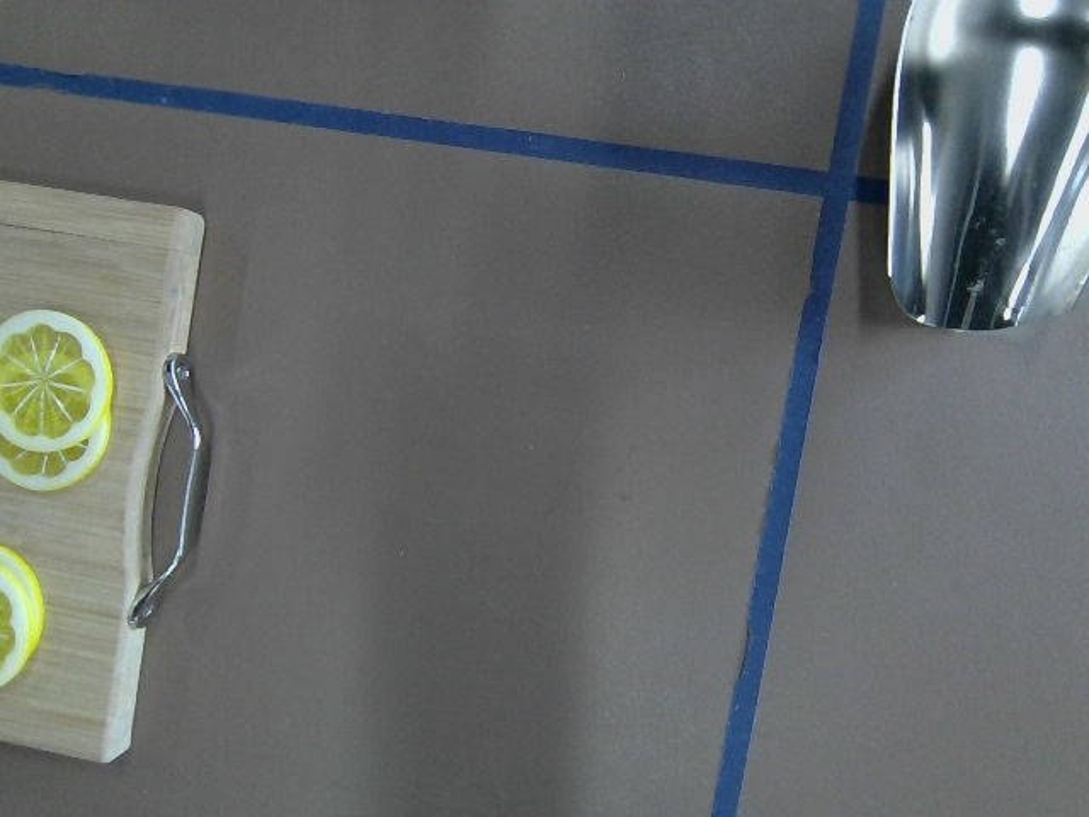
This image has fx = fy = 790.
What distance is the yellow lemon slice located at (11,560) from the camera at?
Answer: 334 millimetres
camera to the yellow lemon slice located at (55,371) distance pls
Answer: 326 millimetres
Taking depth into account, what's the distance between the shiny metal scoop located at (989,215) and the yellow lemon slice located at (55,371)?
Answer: 375 millimetres
